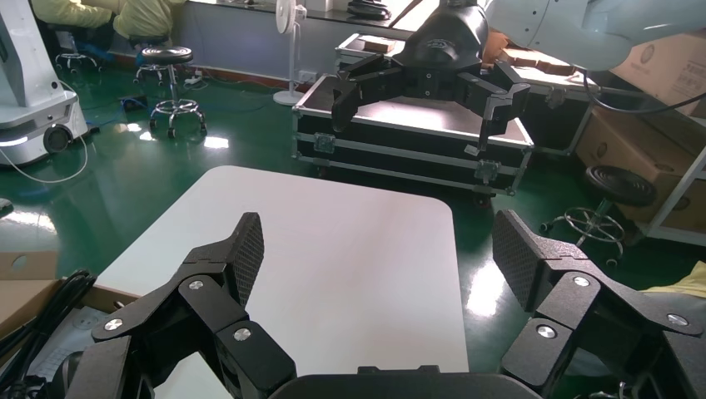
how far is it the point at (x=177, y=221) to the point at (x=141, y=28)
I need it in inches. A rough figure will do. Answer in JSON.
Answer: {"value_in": 126}
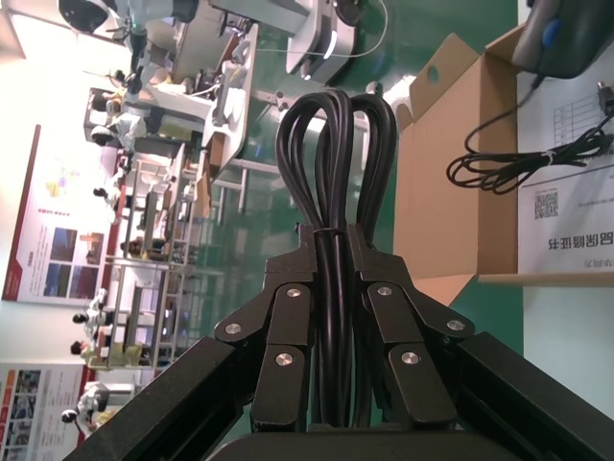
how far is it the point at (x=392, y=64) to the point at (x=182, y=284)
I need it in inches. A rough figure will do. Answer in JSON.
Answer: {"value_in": 195}
